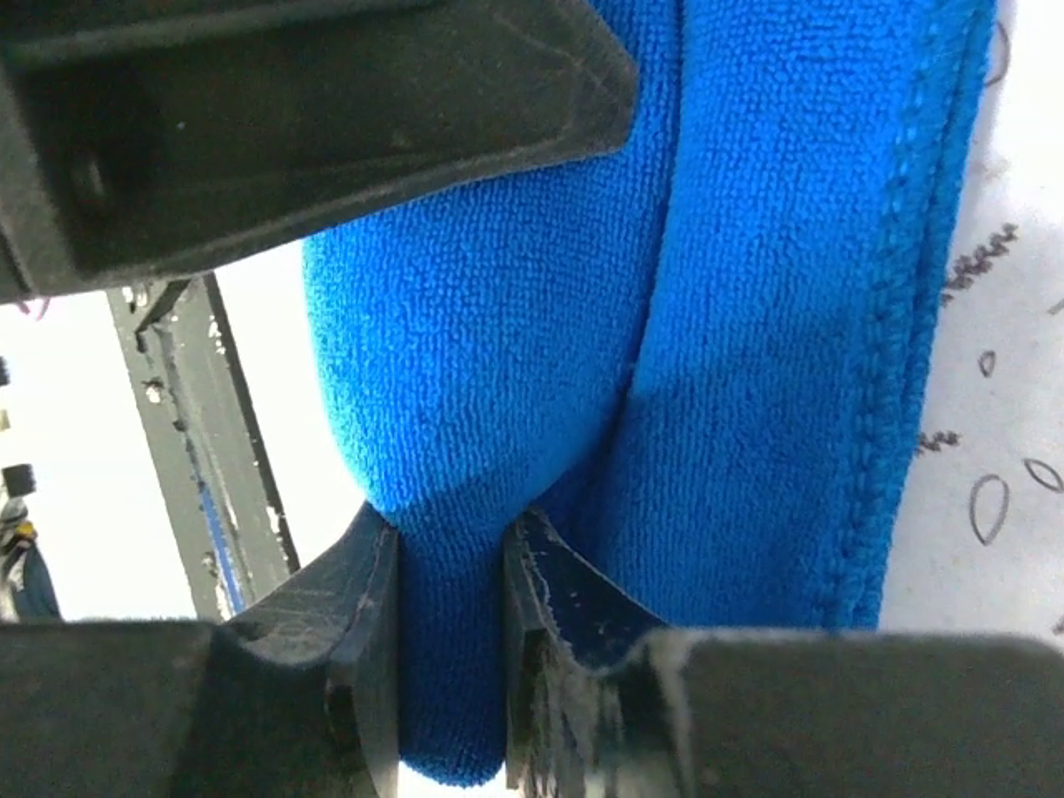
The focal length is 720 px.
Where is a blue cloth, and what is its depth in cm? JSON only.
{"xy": [622, 331], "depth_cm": 11.6}
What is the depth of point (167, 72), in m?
0.07
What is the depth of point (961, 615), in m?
0.10
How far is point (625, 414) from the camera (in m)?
0.12
